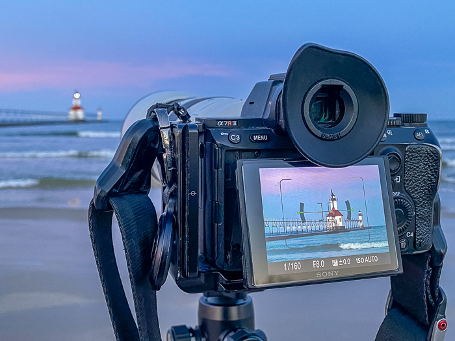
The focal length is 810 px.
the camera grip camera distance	44.6 centimeters
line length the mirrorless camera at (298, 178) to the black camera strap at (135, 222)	9.0 centimeters
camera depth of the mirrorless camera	39.8 centimeters
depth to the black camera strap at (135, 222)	42.3 centimeters
